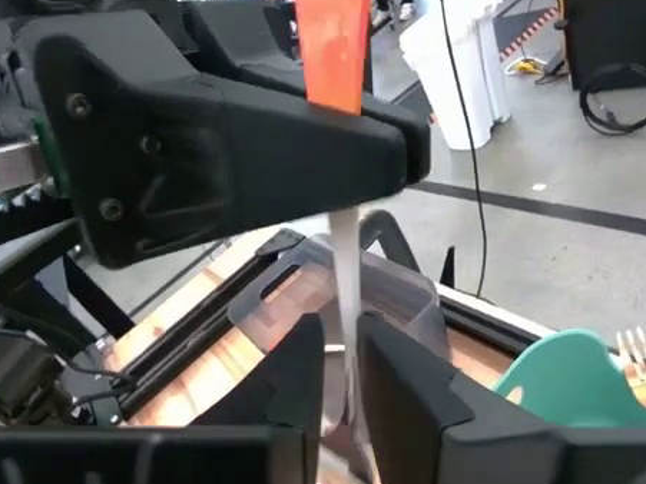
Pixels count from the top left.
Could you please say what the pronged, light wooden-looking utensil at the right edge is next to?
The teal-green dish

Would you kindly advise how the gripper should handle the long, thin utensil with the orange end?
Keep a firm but gentle grip on it and move it slowly so that it doesn't slip or knock into anything.

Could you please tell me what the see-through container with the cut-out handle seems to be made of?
Clear plastic

Given 5cm, is the spot seen at (347, 269) nearer the camera than that? True or false?
False

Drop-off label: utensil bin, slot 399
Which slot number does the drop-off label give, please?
Slot 399

